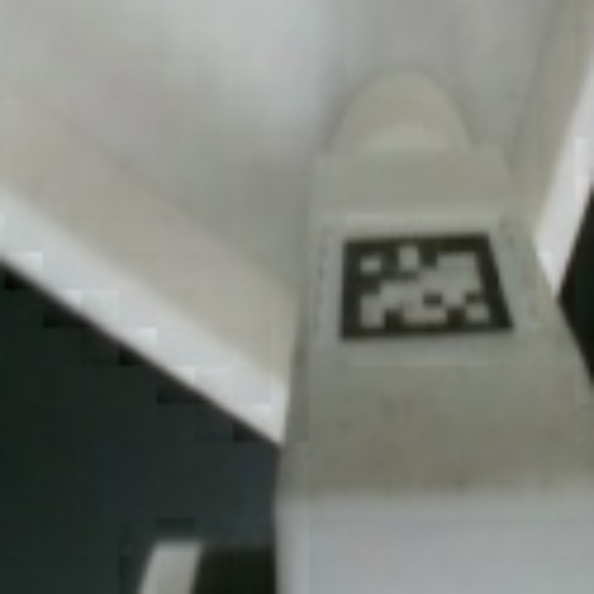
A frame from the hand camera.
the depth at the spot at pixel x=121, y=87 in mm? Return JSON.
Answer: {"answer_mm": 157}
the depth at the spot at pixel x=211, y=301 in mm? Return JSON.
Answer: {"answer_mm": 150}
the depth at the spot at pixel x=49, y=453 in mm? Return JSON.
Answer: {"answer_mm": 177}
